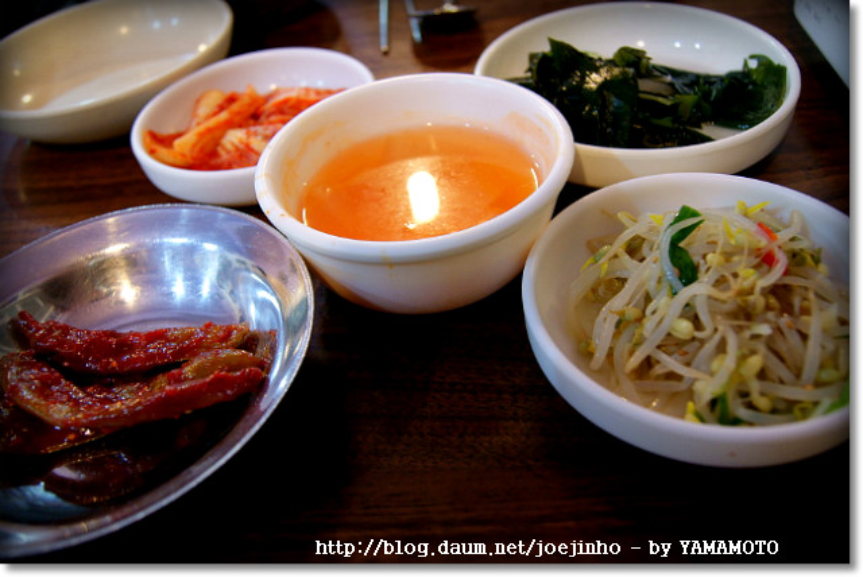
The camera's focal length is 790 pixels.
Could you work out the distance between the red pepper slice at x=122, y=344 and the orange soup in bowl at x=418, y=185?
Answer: about 11.3 cm
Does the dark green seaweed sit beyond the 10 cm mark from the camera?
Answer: yep
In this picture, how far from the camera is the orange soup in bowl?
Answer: about 28.3 cm
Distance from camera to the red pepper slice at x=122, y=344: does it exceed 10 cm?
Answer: yep
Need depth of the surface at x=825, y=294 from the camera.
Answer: about 22.5 cm
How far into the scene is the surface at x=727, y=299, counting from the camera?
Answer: about 22.2 cm
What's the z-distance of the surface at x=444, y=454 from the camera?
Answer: about 22.8 cm
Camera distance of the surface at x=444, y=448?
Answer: about 23.0 cm
